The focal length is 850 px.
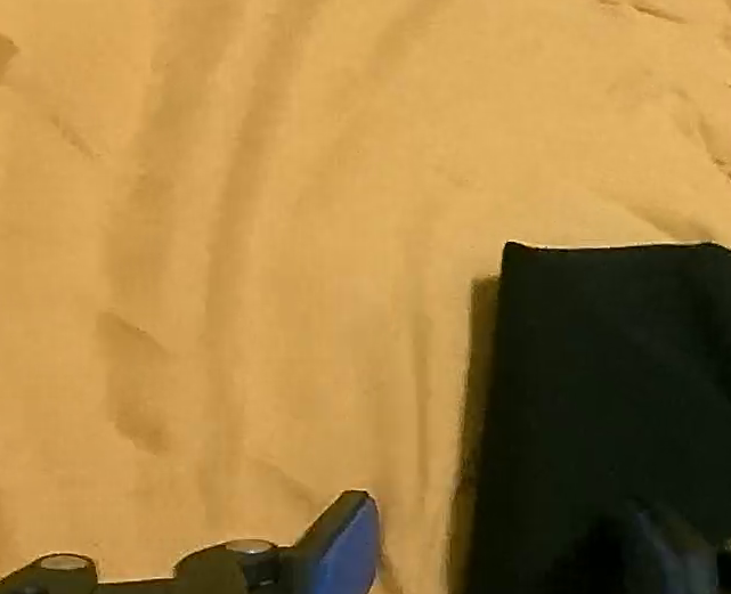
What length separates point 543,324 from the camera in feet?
0.636

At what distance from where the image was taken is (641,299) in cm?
21.4

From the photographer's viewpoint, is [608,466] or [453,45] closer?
[608,466]

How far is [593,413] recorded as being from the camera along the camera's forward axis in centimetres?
18.3

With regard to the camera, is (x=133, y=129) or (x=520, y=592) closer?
(x=520, y=592)

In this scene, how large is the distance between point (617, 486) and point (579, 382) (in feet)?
0.085

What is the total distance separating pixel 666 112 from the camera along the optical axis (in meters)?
0.289

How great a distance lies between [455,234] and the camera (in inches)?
8.33

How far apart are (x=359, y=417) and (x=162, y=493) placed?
0.045 meters

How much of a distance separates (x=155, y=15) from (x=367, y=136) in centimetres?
6.6

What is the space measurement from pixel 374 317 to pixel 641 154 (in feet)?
0.418

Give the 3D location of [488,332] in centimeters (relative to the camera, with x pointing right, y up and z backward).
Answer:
(2.9, -0.8, -19.8)

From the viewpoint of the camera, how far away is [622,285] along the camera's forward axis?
0.699ft

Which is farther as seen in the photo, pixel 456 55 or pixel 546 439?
pixel 456 55

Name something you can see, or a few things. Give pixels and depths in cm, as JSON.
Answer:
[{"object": "rumpled mustard-yellow quilt", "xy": [268, 26], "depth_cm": 21.9}]

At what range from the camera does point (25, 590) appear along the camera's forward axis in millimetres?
93

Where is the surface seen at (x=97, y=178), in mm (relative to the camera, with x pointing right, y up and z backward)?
(-60, 26, -180)

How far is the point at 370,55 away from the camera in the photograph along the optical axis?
0.234 metres
